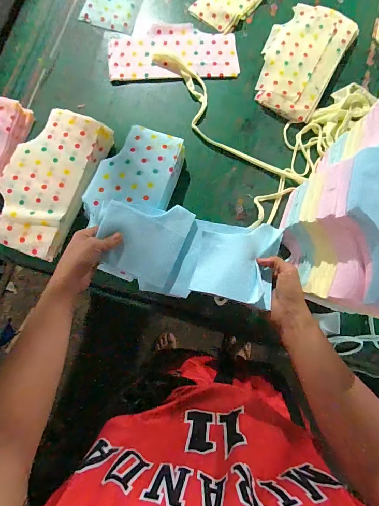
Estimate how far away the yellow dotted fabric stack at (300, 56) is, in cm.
70.2
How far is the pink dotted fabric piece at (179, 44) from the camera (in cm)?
71.3
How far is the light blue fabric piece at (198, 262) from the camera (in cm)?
55.8
